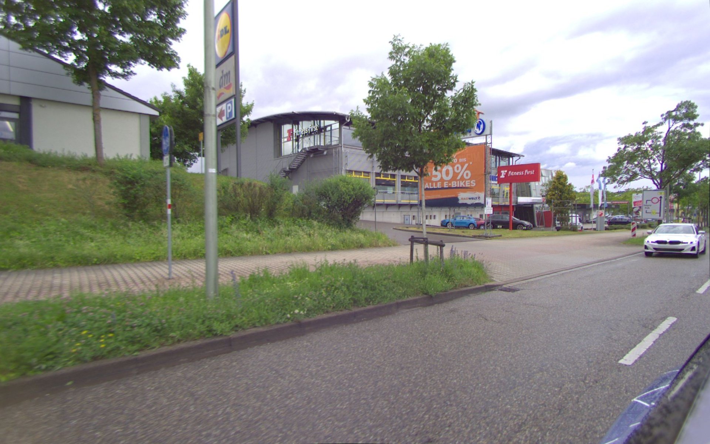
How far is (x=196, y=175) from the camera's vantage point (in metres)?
17.1

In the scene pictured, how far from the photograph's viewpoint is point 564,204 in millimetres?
35649

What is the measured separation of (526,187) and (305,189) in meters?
61.9

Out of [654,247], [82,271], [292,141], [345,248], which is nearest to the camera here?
[82,271]

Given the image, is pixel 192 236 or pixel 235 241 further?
pixel 192 236

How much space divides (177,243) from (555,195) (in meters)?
35.2

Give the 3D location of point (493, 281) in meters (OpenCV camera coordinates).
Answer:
(3.41, 1.45, 8.73)

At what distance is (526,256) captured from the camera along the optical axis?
13567 mm

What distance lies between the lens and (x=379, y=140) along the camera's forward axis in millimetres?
7799

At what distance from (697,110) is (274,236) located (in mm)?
29695

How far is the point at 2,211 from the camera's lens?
1063cm

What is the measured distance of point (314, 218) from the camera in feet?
55.2

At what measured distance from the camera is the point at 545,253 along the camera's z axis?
50.4 feet

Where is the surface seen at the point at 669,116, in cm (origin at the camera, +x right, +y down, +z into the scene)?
(2282, -697, 2628)

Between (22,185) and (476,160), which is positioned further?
(476,160)

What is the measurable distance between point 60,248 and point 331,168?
28166mm

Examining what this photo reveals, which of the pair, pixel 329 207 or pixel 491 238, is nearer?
pixel 329 207

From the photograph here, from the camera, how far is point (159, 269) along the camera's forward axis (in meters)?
8.57

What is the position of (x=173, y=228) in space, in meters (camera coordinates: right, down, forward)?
(-6.10, 0.36, 12.65)

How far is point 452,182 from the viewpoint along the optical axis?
24.6 metres

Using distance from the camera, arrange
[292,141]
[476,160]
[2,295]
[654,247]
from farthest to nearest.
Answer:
[292,141]
[476,160]
[654,247]
[2,295]

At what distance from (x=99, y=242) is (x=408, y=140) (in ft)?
26.5

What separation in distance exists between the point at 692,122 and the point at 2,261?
3668 cm
